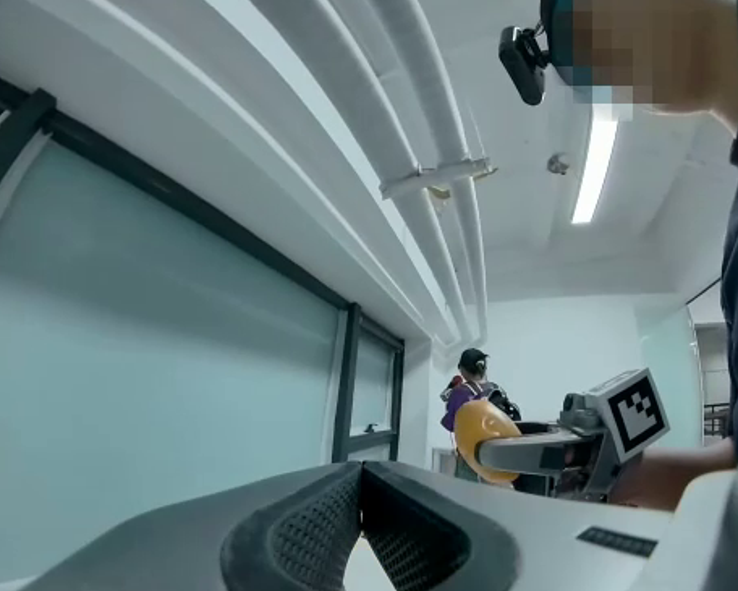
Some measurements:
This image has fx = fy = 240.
1. Could you check if pixel 542,245 is closer to the camera than 4 metres?
Yes.
2. how far behind pixel 337,394, depth-wise, is pixel 552,161? Give it in metres.
0.34
3. Could you check if pixel 352,306 is closer to the camera than 0.6 metres?
No.
